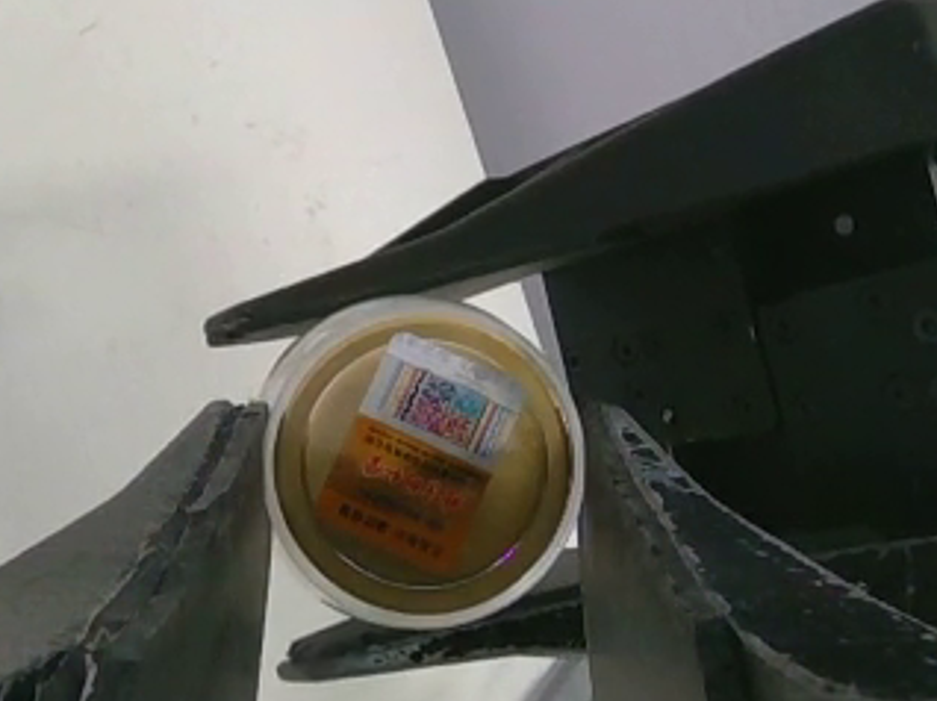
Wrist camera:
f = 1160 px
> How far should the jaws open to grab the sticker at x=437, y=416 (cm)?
Somewhere near 1.8 centimeters.
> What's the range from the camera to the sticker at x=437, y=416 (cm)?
The depth is 14.2 centimeters.
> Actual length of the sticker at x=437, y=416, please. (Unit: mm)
It comes to about 25 millimeters.
